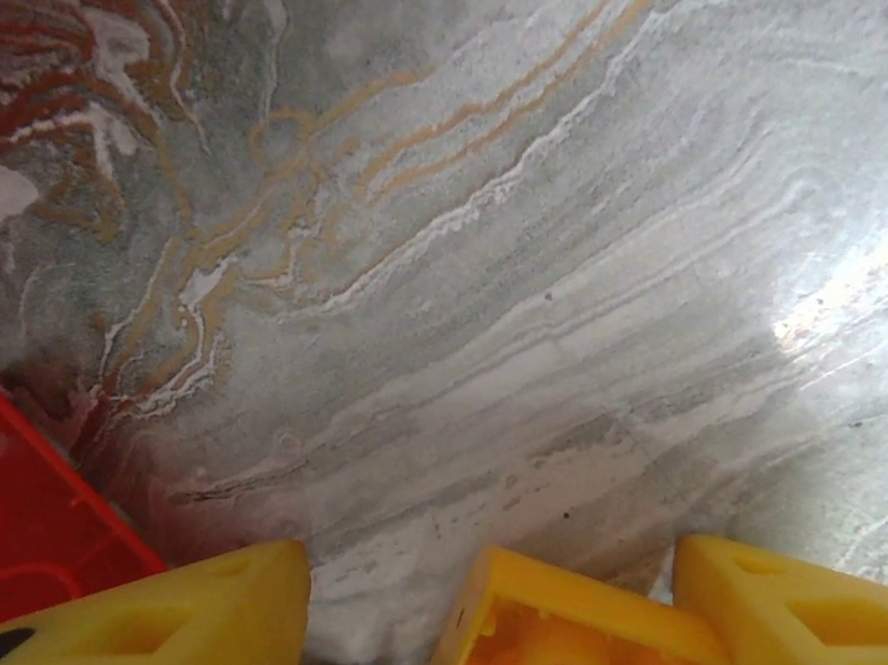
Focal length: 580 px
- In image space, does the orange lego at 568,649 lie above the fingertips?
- Nope.
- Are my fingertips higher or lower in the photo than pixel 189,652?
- Higher.
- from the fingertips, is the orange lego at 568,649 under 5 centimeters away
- Yep.
